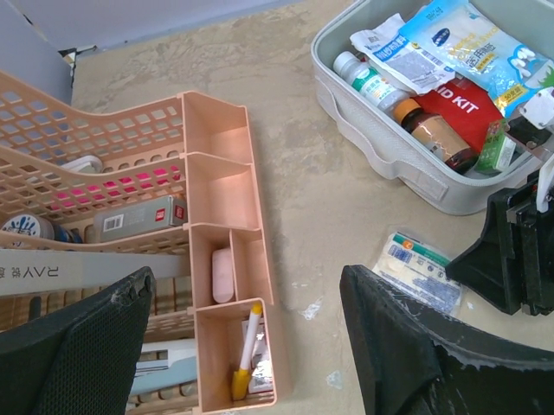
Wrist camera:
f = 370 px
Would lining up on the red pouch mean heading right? yes
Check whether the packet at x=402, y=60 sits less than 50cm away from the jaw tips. yes
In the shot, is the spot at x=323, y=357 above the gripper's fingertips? no
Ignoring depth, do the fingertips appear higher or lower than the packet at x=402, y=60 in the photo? lower
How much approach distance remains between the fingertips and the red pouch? 29.5cm
